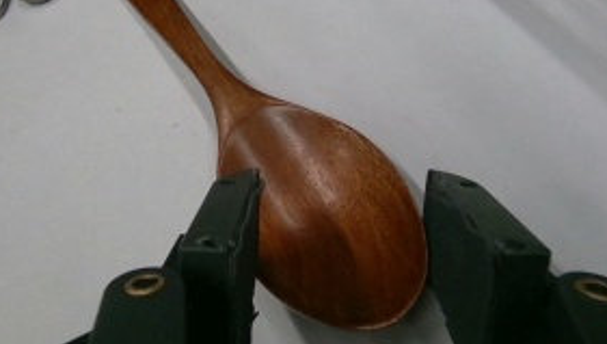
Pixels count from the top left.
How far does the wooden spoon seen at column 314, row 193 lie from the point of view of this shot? 9.4 centimeters
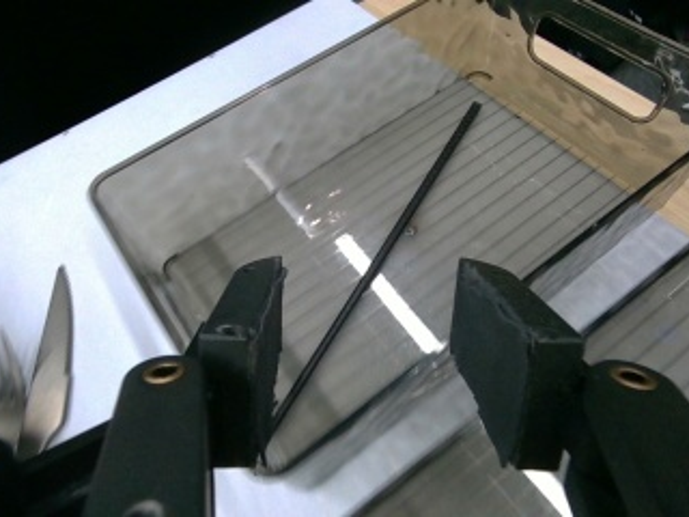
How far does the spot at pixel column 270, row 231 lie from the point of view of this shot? 27.7 centimeters
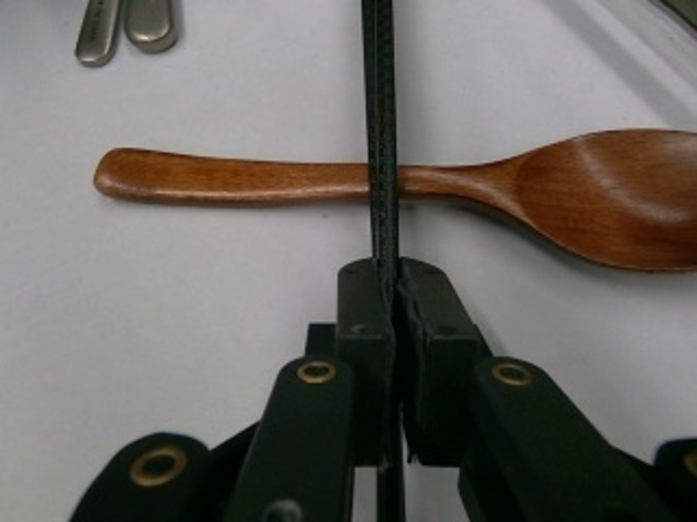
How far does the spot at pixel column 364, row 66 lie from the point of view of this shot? 15.0 centimeters
